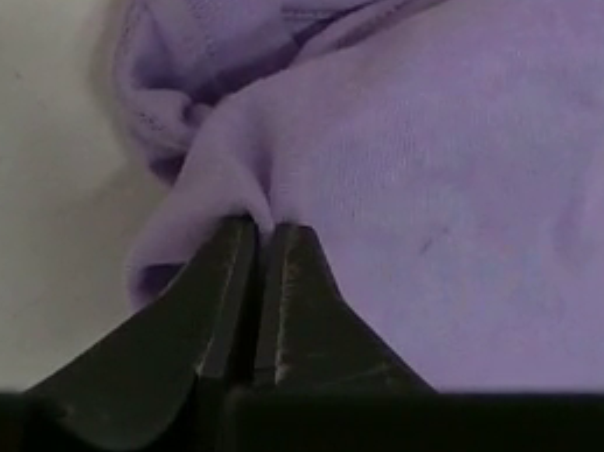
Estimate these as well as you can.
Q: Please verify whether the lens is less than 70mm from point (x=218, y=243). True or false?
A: false
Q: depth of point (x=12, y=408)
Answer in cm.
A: Point (x=12, y=408) sits about 3.8cm away.
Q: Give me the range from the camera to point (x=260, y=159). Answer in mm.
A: 165mm or so.
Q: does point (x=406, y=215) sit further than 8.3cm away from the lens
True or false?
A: true
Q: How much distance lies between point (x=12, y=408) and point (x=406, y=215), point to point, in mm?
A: Best guess: 156mm.
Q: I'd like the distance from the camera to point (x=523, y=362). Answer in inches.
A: I'd say 9.4in.
